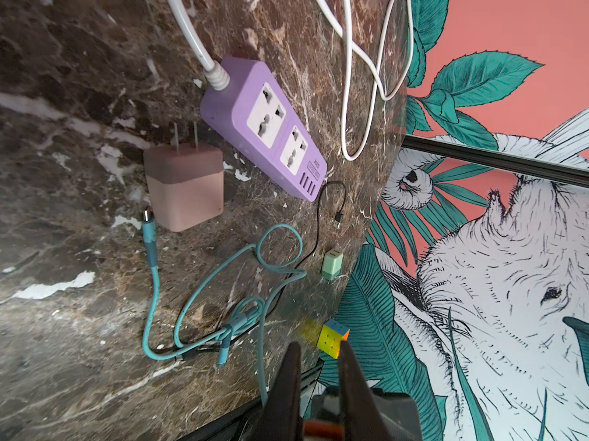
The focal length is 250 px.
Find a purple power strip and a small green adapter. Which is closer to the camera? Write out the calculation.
Purple power strip: pixel (225, 106), depth ≈ 16.2 cm
Small green adapter: pixel (331, 268), depth ≈ 47.3 cm
Depths: 16.2 < 47.3
Closer to the camera: purple power strip
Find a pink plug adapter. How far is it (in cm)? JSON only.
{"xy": [183, 170], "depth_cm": 14.6}
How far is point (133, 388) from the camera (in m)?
0.190
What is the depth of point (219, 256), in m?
0.230
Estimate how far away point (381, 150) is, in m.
0.615
